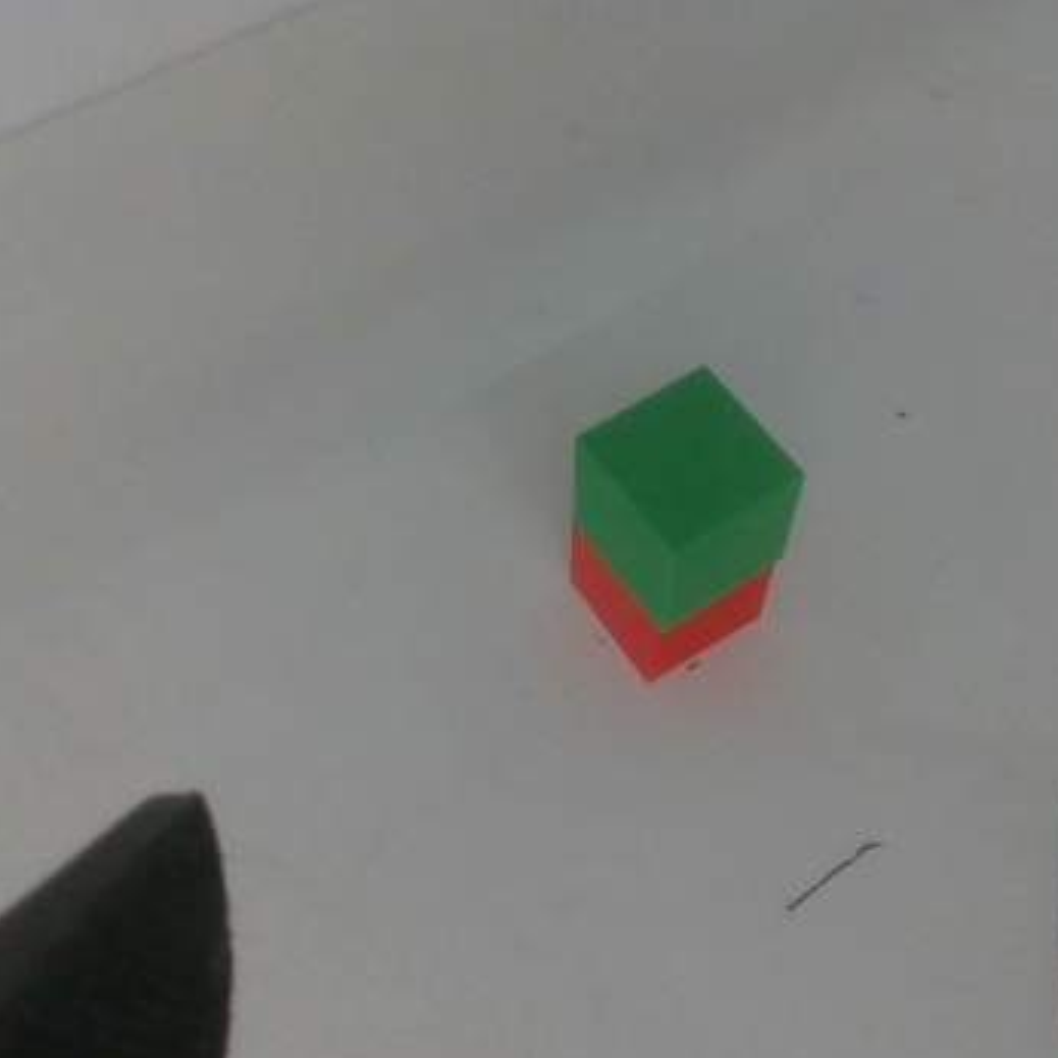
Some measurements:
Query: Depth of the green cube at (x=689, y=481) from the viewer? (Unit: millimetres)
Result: ~404 millimetres
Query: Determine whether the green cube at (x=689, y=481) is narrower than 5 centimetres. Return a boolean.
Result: false
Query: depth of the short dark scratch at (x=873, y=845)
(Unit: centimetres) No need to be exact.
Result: ~45 centimetres
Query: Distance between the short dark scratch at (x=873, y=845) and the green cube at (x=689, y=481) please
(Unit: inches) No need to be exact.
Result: ~5 inches
